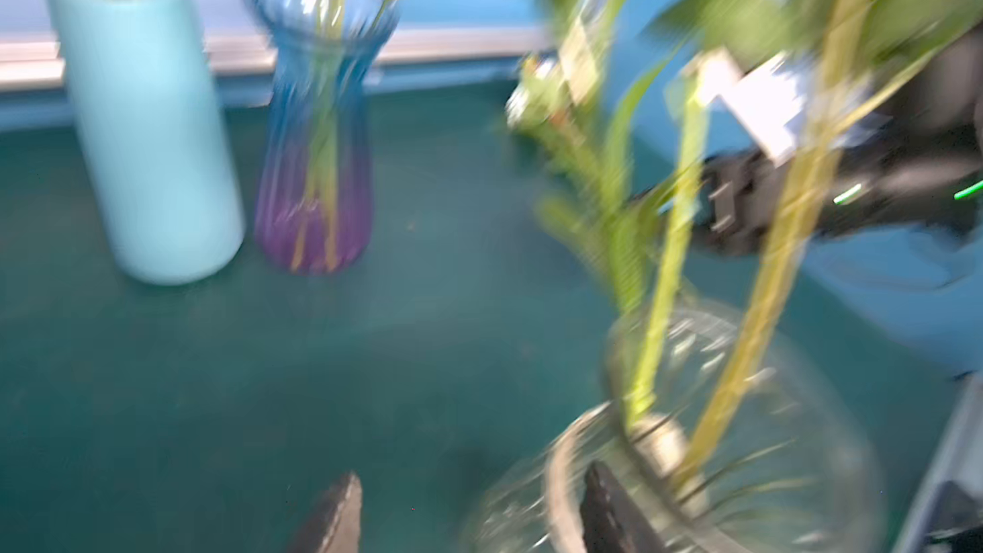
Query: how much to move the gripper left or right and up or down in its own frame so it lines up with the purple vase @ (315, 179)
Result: left by 12.0 cm, down by 4.9 cm
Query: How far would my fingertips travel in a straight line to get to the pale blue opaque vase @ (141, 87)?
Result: 28.5 cm
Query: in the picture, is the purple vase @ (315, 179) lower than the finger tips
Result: no
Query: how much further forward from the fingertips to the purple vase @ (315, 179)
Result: 25.8 cm
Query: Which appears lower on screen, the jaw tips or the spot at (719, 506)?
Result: the spot at (719, 506)
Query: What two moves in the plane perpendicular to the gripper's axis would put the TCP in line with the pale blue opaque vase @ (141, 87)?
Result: left by 19.5 cm, up by 2.9 cm
